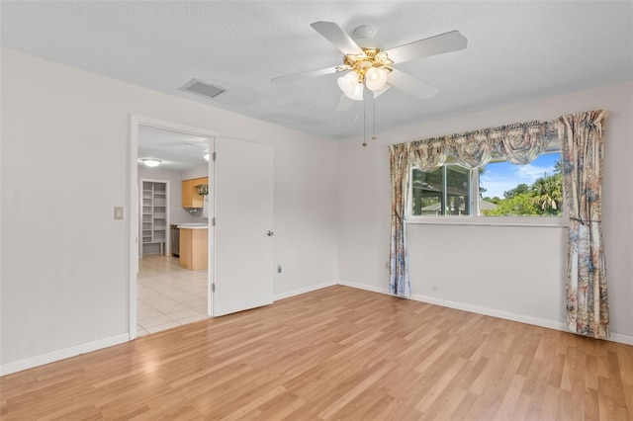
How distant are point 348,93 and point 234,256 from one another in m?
2.43

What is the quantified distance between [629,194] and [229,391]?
3889mm

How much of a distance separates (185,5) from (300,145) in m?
2.89

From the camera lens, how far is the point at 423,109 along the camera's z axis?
360 centimetres

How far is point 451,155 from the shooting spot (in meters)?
3.99

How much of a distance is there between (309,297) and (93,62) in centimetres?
358

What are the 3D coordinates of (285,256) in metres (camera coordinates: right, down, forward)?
(-0.46, 0.68, 4.43)

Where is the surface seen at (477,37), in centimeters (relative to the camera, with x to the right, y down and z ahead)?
(113, -122, 212)

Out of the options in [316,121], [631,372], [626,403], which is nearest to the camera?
[626,403]

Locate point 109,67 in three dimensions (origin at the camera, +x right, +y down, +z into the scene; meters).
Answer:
(-1.78, -1.23, 2.59)

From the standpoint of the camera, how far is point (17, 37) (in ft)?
7.00

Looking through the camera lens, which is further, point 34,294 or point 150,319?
point 150,319

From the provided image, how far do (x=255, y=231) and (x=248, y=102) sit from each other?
5.19 ft

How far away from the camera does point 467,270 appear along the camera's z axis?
382 centimetres

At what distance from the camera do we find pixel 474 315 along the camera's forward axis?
11.9ft

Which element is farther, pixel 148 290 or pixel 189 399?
pixel 148 290

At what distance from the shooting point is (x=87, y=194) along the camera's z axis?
105 inches

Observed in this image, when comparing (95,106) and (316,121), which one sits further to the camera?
(316,121)

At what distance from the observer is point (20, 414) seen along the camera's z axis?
1.84m

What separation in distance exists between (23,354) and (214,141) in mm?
2528

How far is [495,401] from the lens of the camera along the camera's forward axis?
1.99 meters

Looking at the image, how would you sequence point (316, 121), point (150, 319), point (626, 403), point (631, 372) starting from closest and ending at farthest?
1. point (626, 403)
2. point (631, 372)
3. point (150, 319)
4. point (316, 121)

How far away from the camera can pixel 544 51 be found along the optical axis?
7.57 ft
